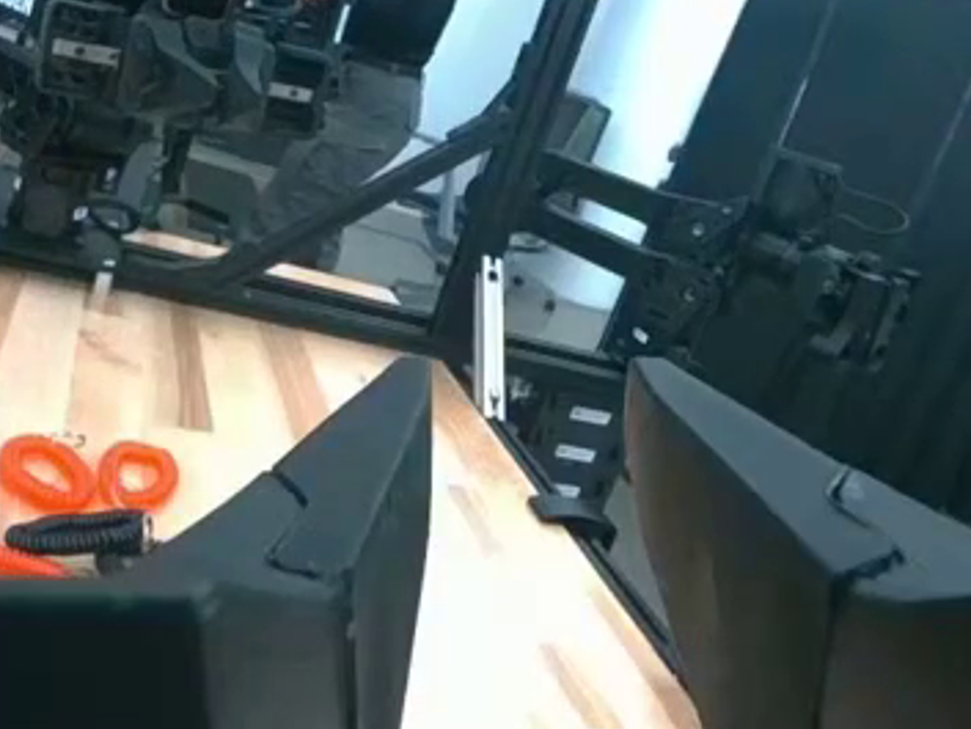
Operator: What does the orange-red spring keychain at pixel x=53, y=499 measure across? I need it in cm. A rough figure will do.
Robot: 5 centimeters
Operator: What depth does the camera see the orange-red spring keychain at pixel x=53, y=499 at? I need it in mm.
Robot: 434 millimeters
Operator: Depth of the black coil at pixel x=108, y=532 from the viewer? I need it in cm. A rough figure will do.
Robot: 41 centimeters
